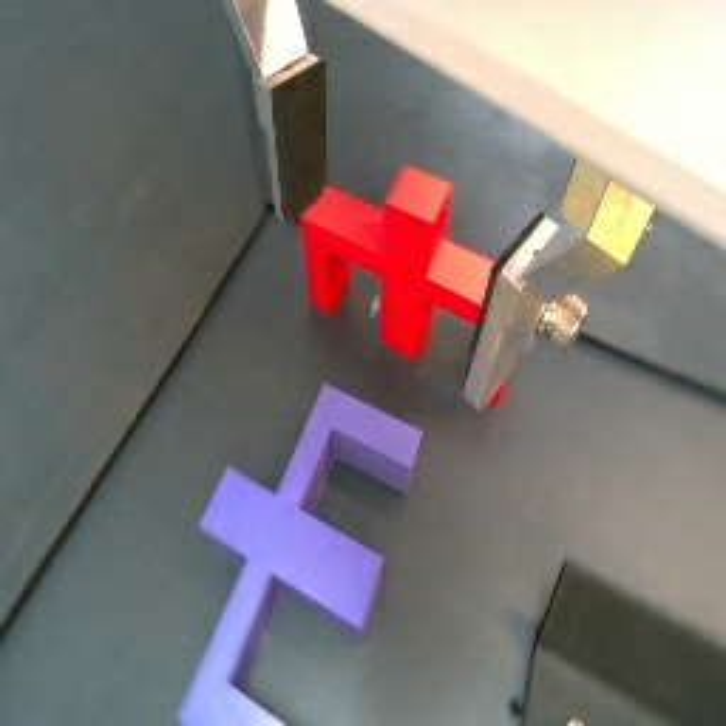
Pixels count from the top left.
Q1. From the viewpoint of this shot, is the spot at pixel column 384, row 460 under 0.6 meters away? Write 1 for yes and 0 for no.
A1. 1

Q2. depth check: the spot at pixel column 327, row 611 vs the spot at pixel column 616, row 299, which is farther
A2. The spot at pixel column 616, row 299 lies farther out.

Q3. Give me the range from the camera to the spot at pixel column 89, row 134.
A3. The depth is 0.296 meters.

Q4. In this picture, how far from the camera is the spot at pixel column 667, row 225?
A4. 0.305 meters, roughly.

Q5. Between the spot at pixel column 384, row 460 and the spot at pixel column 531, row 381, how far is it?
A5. Approximately 0.126 meters.

